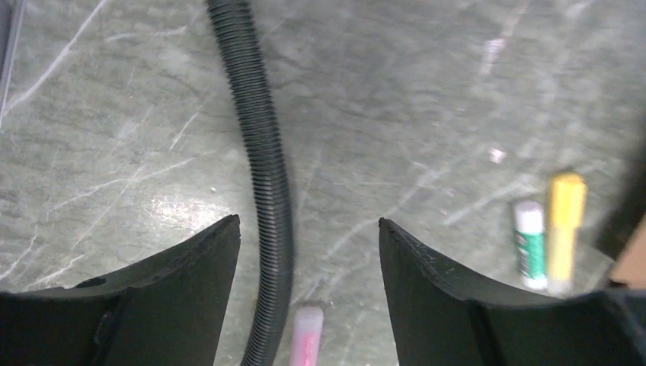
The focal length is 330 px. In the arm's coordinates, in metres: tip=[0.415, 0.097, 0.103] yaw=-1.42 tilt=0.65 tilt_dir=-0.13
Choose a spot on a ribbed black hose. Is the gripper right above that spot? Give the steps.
Ribbed black hose: pixel (270, 192)
Where the gripper would land: (289, 181)
Error right in the picture ~ -0.014 m
Error up in the picture ~ -0.005 m
Picture right, in the arm's axes = (cos(yaw), sin(yaw)) = (cos(-1.42), sin(-1.42)) = (0.150, -0.989)
Picture up, in the arm's axes = (-sin(yaw), cos(yaw)) = (0.989, 0.150)
Move = error right * picture right + error up * picture up = -0.014 * (0.150, -0.989) + (-0.005) * (0.989, 0.150) = (-0.007, 0.013) m
Target = tip + move = (0.415, 0.097) + (-0.007, 0.013) = (0.408, 0.110) m
Distance to move = sqrt((-0.007)**2 + 0.013**2) = 0.015 m
Lined up (within 0.02 m)? 0.015 < 0.02, so yes
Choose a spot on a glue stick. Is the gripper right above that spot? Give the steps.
Glue stick: pixel (528, 210)
Where the gripper would land: (289, 181)
Error right in the picture ~ 0.194 m
Error up in the picture ~ -0.033 m
Picture right, in the arm's axes = (cos(yaw), sin(yaw)) = (cos(-1.42), sin(-1.42)) = (0.150, -0.989)
Picture up, in the arm's axes = (-sin(yaw), cos(yaw)) = (0.989, 0.150)
Move = error right * picture right + error up * picture up = 0.194 * (0.150, -0.989) + (-0.033) * (0.989, 0.150) = (-0.004, -0.197) m
Target = tip + move = (0.415, 0.097) + (-0.004, -0.197) = (0.411, -0.100) m
Distance to move = sqrt((-0.004)**2 + (-0.197)**2) = 0.197 m
Lined up (within 0.02 m)? 0.197 >= 0.02, so no
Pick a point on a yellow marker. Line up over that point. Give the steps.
Yellow marker: pixel (568, 188)
Where the gripper would land: (289, 181)
Error right in the picture ~ 0.227 m
Error up in the picture ~ -0.015 m
Picture right, in the arm's axes = (cos(yaw), sin(yaw)) = (cos(-1.42), sin(-1.42)) = (0.150, -0.989)
Picture up, in the arm's axes = (-sin(yaw), cos(yaw)) = (0.989, 0.150)
Move = error right * picture right + error up * picture up = 0.227 * (0.150, -0.989) + (-0.015) * (0.989, 0.150) = (0.019, -0.227) m
Target = tip + move = (0.415, 0.097) + (0.019, -0.227) = (0.434, -0.130) m
Distance to move = sqrt(0.019**2 + (-0.227)**2) = 0.228 m
Lined up to begin with (within 0.02 m)? 0.228 >= 0.02, so no
